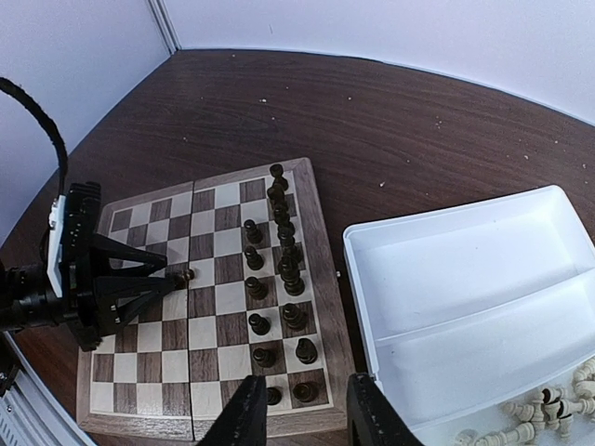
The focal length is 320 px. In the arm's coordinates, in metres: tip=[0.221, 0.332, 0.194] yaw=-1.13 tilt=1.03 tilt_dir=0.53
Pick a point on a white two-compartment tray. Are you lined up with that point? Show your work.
White two-compartment tray: pixel (476, 293)
Spot straight below the gripper: (336, 402)
Offset right in the image: about 0.143 m
Offset up in the image: about 0.088 m
Image right, in the arm's axes = (cos(yaw), sin(yaw)) = (cos(-1.13), sin(-1.13)) = (0.427, -0.904)
Image up, in the arm's axes = (-sin(yaw), cos(yaw)) = (0.904, 0.427)
Move = offset right * image right + offset up * image up = 0.143 * (0.427, -0.904) + 0.088 * (0.904, 0.427) = (0.141, -0.092) m
New position = tip + move = (0.221, 0.332) + (0.141, -0.092) = (0.362, 0.240) m
Distance to move = sqrt(0.141^2 + (-0.092)^2) = 0.168 m
Lined up (within 0.02 m)? 0.168 >= 0.02, so no
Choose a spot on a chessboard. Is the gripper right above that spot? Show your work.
Chessboard: pixel (160, 378)
Spot straight below the gripper: (336, 402)
Offset right in the image: about -0.158 m
Offset up in the image: about 0.015 m
Image right, in the arm's axes = (cos(yaw), sin(yaw)) = (cos(-1.13), sin(-1.13)) = (0.427, -0.904)
Image up, in the arm's axes = (-sin(yaw), cos(yaw)) = (0.904, 0.427)
Move = offset right * image right + offset up * image up = -0.158 * (0.427, -0.904) + 0.015 * (0.904, 0.427) = (-0.054, 0.149) m
New position = tip + move = (0.221, 0.332) + (-0.054, 0.149) = (0.167, 0.481) m
Distance to move = sqrt((-0.054)^2 + 0.149^2) = 0.158 m
Lined up (within 0.02 m)? 0.158 >= 0.02, so no
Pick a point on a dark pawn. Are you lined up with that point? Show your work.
Dark pawn: pixel (255, 260)
Spot straight below the gripper: (336, 402)
Offset right in the image: about -0.067 m
Offset up in the image: about 0.127 m
Image right, in the arm's axes = (cos(yaw), sin(yaw)) = (cos(-1.13), sin(-1.13)) = (0.427, -0.904)
Image up, in the arm's axes = (-sin(yaw), cos(yaw)) = (0.904, 0.427)
Move = offset right * image right + offset up * image up = -0.067 * (0.427, -0.904) + 0.127 * (0.904, 0.427) = (0.086, 0.115) m
New position = tip + move = (0.221, 0.332) + (0.086, 0.115) = (0.307, 0.447) m
Distance to move = sqrt(0.086^2 + 0.115^2) = 0.144 m
Lined up (within 0.02 m)? 0.144 >= 0.02, so no
